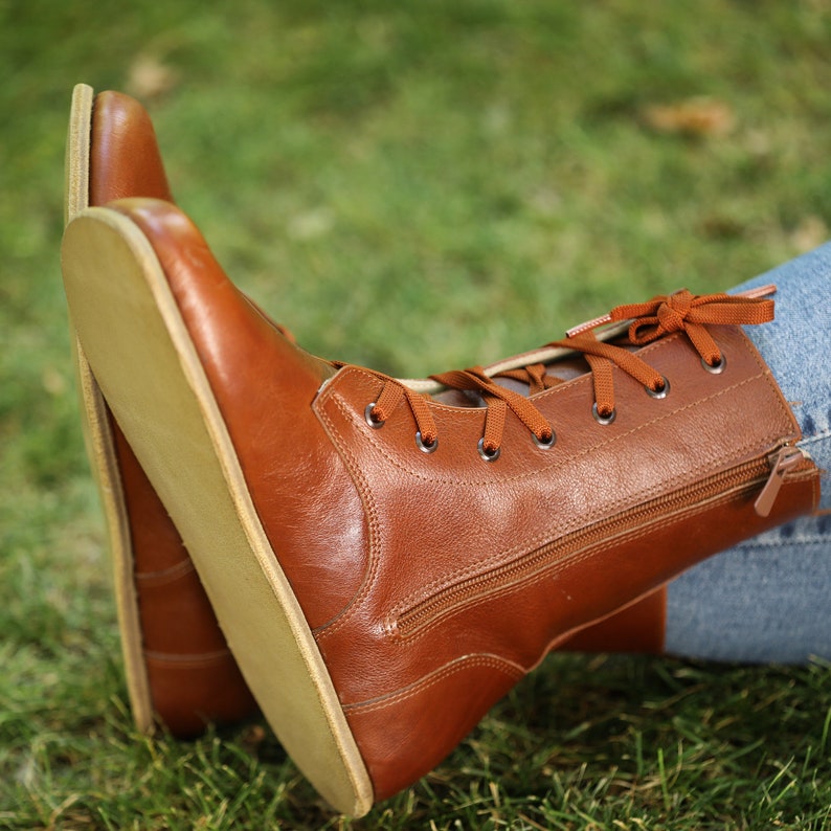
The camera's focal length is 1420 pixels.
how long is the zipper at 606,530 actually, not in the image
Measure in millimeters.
170 millimeters
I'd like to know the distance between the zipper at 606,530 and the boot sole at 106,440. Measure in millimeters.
194 millimeters
